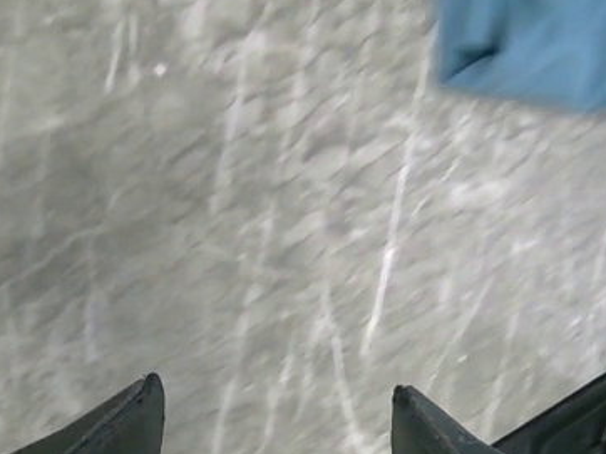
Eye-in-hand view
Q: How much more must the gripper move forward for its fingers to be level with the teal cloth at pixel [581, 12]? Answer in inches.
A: 10.4 in.
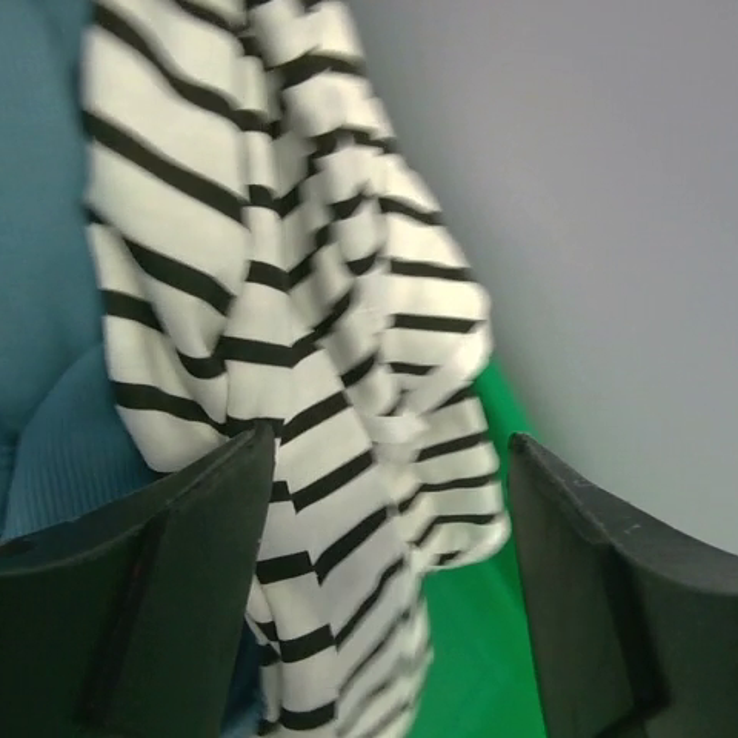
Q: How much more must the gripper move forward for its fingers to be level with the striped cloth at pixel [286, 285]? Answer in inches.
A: 1.5 in.
